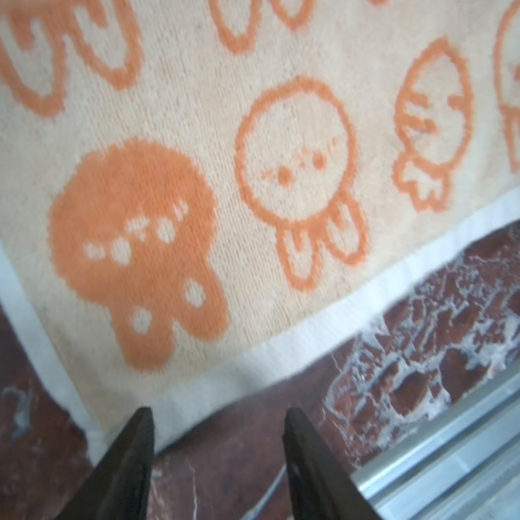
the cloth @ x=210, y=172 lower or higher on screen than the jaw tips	Higher
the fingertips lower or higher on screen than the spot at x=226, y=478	Higher
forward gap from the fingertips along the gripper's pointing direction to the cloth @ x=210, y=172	4.0 cm
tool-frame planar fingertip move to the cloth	Left 0.2 cm / up 6.8 cm
